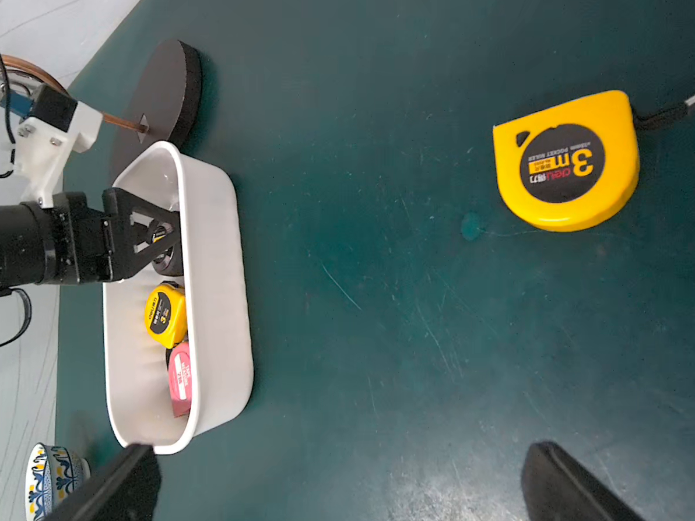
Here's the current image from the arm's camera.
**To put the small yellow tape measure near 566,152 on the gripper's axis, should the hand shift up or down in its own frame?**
up

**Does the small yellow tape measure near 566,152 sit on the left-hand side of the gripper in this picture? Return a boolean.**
False

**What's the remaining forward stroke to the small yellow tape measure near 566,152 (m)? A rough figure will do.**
0.12

